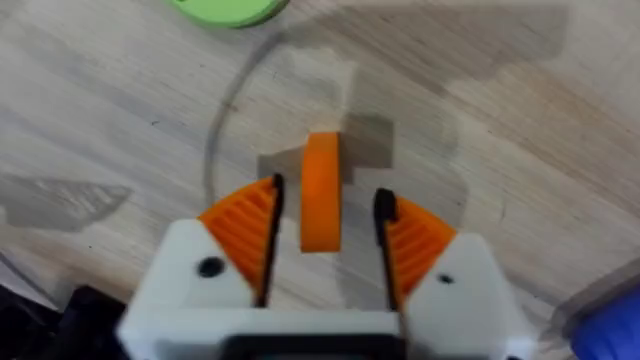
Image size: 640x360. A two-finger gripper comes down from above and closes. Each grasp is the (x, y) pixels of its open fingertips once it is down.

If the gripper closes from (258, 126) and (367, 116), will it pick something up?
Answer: No

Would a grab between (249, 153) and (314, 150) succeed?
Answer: No

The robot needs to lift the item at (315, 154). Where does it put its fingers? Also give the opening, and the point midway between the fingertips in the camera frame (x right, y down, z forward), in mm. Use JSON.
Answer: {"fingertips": [[284, 191], [360, 189]], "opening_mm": 41, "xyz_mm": [-1, 9, 199]}

